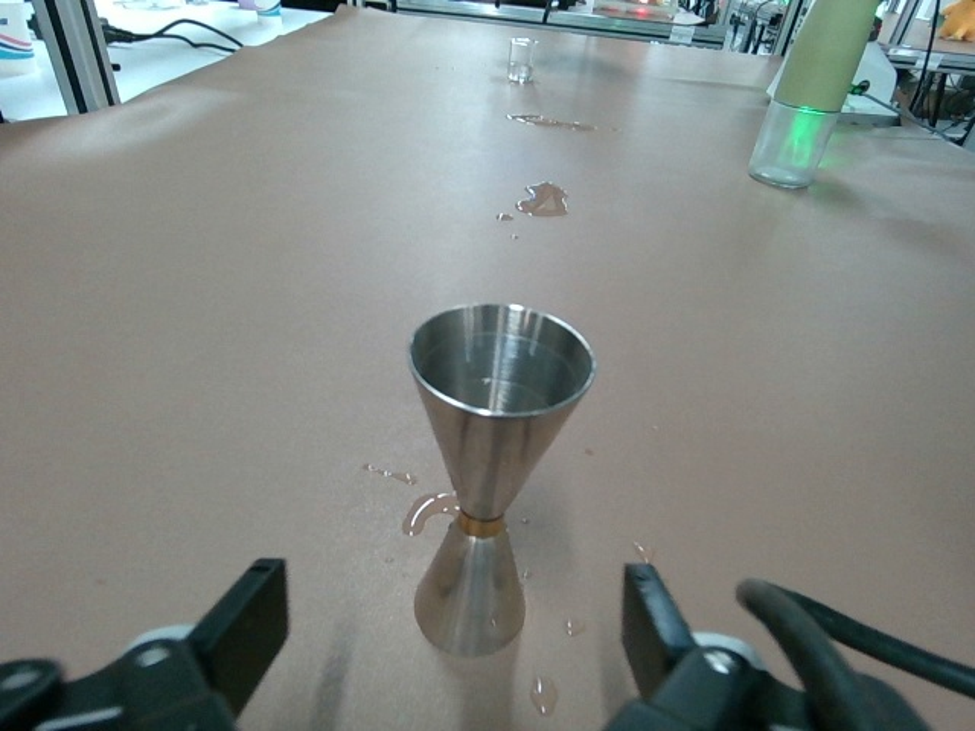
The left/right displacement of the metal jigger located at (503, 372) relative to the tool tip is 0.5 in right.
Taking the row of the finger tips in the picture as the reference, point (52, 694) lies below it.
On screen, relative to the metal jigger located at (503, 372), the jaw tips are lower.
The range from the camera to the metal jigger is 6.8 in.
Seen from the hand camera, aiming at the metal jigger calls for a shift up.
